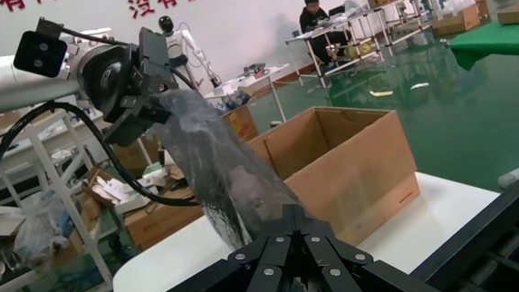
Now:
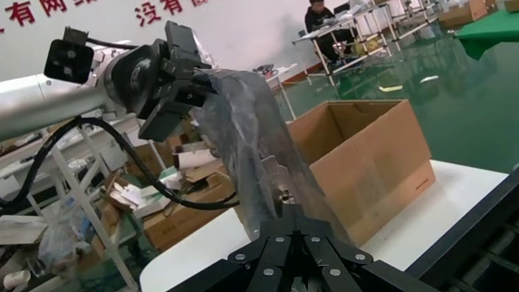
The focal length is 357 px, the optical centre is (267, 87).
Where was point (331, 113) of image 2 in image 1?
[318, 120]
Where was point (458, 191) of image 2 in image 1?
[442, 207]
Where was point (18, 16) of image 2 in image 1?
[8, 1]
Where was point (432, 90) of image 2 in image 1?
[422, 97]
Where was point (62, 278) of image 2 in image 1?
[37, 273]
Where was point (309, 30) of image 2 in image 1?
[303, 30]
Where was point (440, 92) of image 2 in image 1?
[430, 100]
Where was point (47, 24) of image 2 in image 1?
[37, 10]
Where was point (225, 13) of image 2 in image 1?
[220, 9]
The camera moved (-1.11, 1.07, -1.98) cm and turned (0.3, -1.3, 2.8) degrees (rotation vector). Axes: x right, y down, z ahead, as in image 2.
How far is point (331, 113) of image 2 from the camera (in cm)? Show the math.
Same point in image 1: (318, 120)
Lens distortion: small
Corrected for the turn = (318, 120) rotated by (-0.3, 1.3, -2.8) degrees = (328, 119)
Shift in y = 119 - 113 = 6 px, too small to triangulate
Depth ≈ 82.4 cm
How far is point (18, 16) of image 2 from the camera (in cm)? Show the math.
Same point in image 1: (8, 1)
Lens distortion: small
Corrected for the turn = (8, 1) rotated by (-0.3, 1.3, -2.8) degrees = (17, 17)
Shift in x = 17 - 18 = -1 px, too small to triangulate
Depth ≈ 417.5 cm
